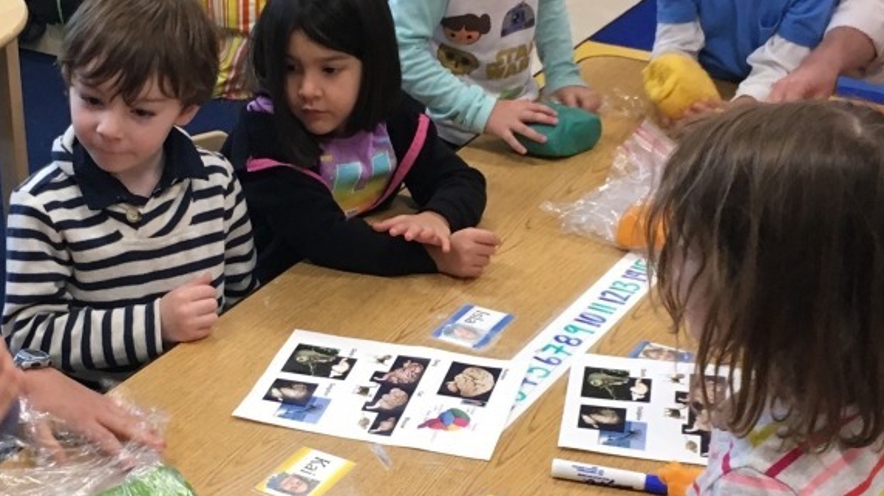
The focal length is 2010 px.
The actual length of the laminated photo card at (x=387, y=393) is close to 0.8 feet.
